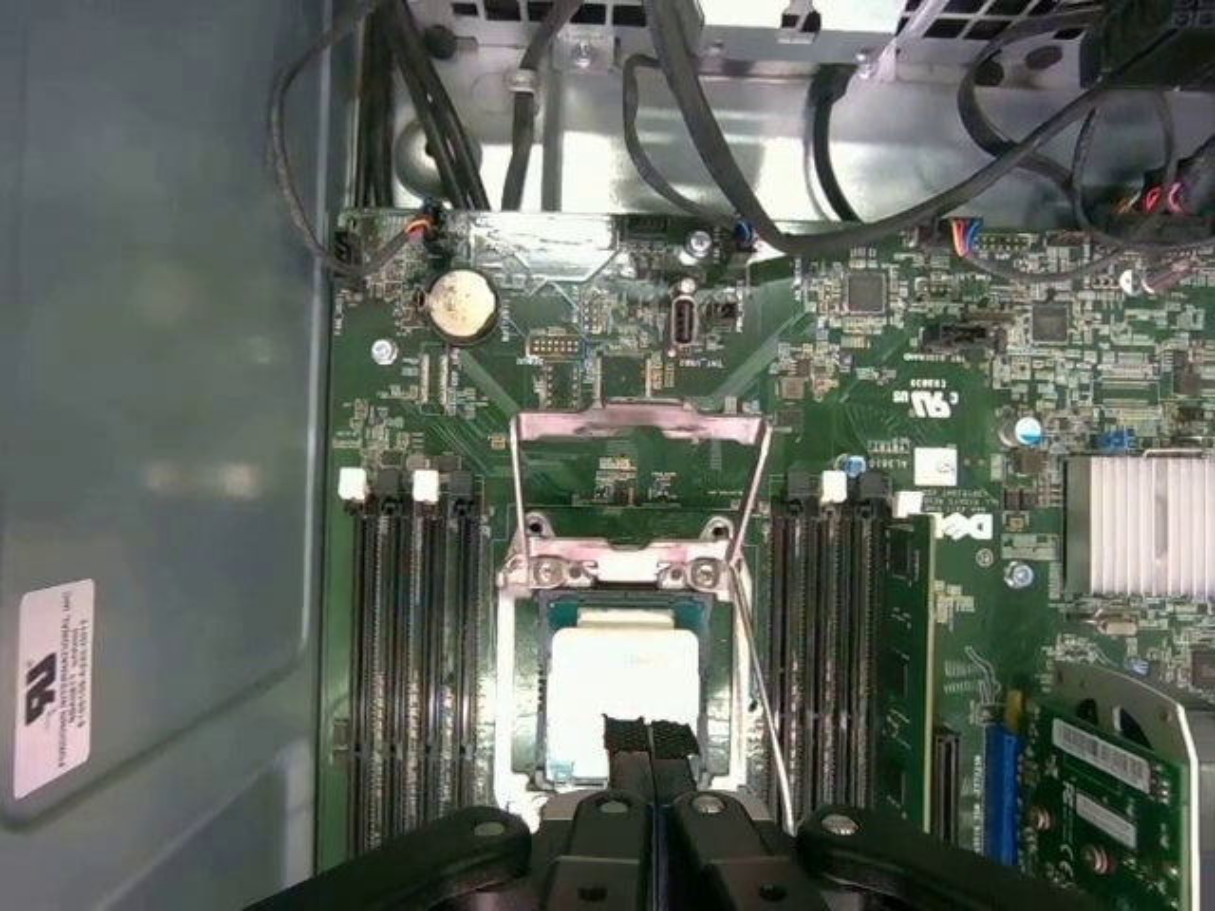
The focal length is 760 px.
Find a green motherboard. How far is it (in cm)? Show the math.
Position in the image: (904, 399)
Edges: (327, 540), (1069, 540)
Apparent size = 1069 - 327 = 742 px
Actual size ≈ 23.0 cm
Depth = focal length * actual size / apparent size = 760 * 23.0 / 742 = 23.6 cm
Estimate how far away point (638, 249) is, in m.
0.23
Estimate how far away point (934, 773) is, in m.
0.22
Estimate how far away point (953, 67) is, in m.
0.25
